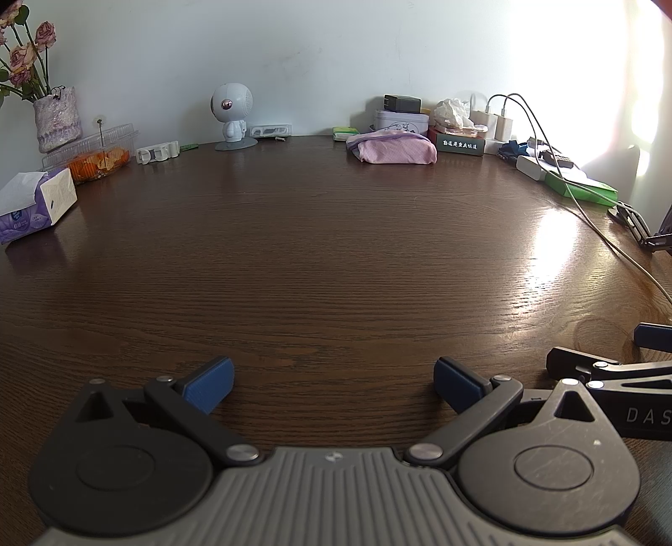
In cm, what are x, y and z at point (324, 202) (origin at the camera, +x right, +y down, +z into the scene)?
(-1.1, -8.7, 32.9)

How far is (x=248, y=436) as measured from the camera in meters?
0.129

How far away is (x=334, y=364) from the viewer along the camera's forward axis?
0.538ft

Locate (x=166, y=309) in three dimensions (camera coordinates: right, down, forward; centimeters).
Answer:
(-11.7, 1.8, 19.6)

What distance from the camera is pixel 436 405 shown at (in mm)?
143

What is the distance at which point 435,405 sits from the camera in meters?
0.142

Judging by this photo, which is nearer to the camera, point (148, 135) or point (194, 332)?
point (194, 332)

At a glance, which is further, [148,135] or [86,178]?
[148,135]

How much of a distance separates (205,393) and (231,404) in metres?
0.037

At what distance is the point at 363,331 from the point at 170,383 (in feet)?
0.383

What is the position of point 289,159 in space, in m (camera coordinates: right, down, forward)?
(-0.073, -0.196, 0.466)

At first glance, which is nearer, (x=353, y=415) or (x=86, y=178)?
(x=353, y=415)

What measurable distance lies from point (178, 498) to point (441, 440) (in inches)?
2.20

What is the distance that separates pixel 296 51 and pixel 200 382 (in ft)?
2.178

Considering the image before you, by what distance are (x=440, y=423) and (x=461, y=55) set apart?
2.322 ft

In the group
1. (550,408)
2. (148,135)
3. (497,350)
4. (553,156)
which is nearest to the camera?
(550,408)

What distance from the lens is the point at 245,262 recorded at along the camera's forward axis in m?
0.241

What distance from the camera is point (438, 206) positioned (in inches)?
12.92

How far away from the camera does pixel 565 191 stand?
39.2cm

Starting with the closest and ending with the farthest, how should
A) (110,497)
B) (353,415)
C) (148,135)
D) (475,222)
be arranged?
(110,497) < (353,415) < (475,222) < (148,135)

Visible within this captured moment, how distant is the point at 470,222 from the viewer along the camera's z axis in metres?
0.300

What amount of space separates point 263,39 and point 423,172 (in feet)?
1.479

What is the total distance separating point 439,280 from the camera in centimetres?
22.2
